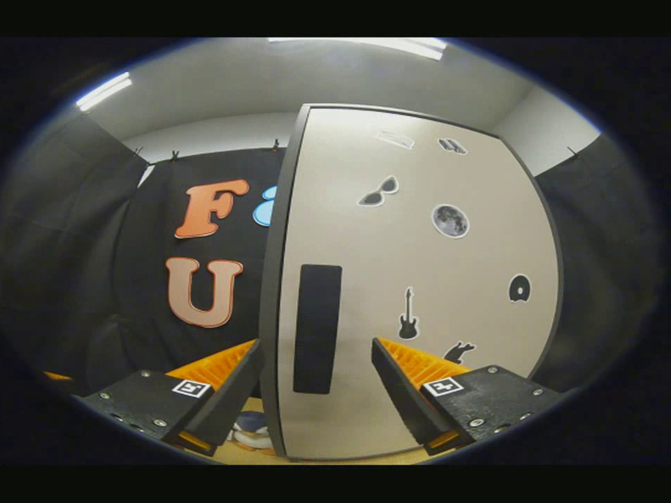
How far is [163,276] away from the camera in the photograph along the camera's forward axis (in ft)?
1.970

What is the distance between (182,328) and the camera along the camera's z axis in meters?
0.580

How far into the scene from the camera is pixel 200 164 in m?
0.738

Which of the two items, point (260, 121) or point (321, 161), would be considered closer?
point (321, 161)

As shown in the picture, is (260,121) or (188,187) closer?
(188,187)

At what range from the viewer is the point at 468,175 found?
0.843ft

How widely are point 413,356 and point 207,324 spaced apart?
2.280 ft

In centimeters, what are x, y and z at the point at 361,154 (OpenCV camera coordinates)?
(3.5, -14.1, 26.0)

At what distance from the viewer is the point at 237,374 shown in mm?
87

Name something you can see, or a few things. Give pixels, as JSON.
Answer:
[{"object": "black upright handle", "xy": [316, 328]}]

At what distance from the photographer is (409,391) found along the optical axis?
0.074 meters

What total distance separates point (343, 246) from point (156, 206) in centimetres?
86.5

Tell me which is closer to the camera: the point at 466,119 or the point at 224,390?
the point at 224,390

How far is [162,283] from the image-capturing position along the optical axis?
1.951 ft

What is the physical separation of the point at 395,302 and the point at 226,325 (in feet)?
2.019

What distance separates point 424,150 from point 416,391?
31.4 centimetres

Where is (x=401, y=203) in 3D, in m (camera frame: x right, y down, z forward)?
(0.075, -0.061, 0.238)

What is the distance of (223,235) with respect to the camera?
66.8 cm
